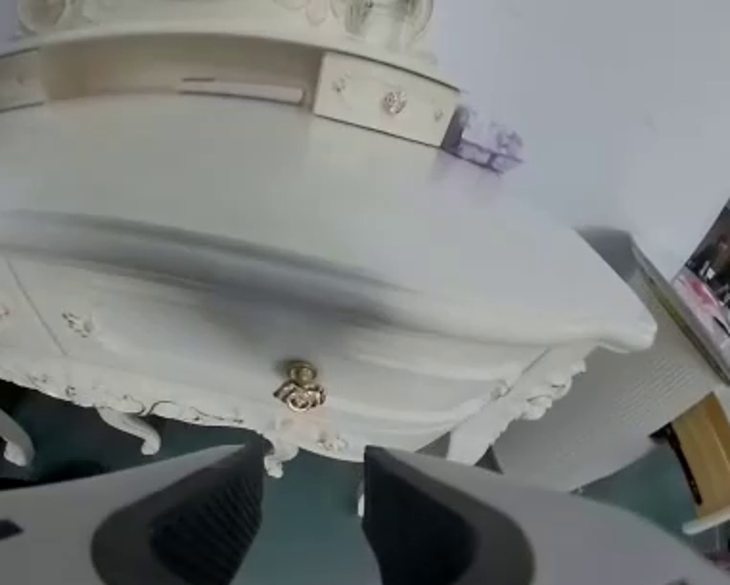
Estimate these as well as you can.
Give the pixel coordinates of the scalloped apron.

(x=91, y=388)

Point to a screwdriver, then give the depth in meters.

No screwdriver in this image.

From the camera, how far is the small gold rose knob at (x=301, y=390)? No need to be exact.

0.16 m.

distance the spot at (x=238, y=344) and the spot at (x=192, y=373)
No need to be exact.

0.06 m.

